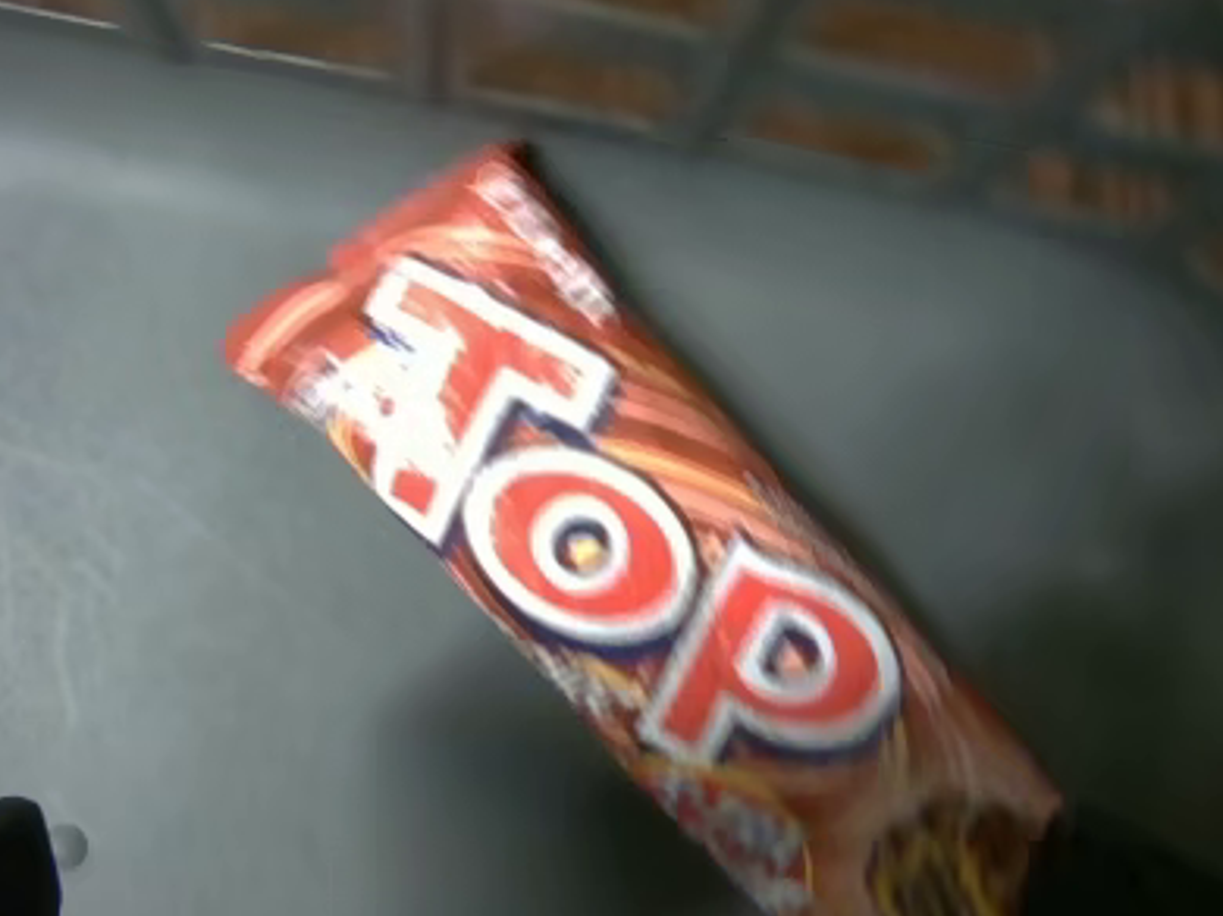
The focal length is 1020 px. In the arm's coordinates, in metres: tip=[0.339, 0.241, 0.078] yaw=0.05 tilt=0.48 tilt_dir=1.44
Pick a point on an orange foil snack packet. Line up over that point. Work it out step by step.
Orange foil snack packet: at (487, 387)
Spot straight below the gripper: (492, 736)
Offset right in the image ~ -0.001 m
Offset up in the image ~ 0.050 m
Image right, in the arm's axes = (cos(yaw), sin(yaw)) = (cos(0.05), sin(0.05)) = (0.999, 0.050)
Image up, in the arm's axes = (-sin(yaw), cos(yaw)) = (-0.050, 0.999)
Move = offset right * image right + offset up * image up = -0.001 * (0.999, 0.050) + 0.050 * (-0.050, 0.999) = (-0.003, 0.050) m
New position = tip + move = (0.339, 0.241) + (-0.003, 0.050) = (0.336, 0.291) m
Length of the move = sqrt((-0.003)**2 + 0.050**2) = 0.050 m
Already lined up (within 0.02 m)? 0.050 >= 0.02, so no
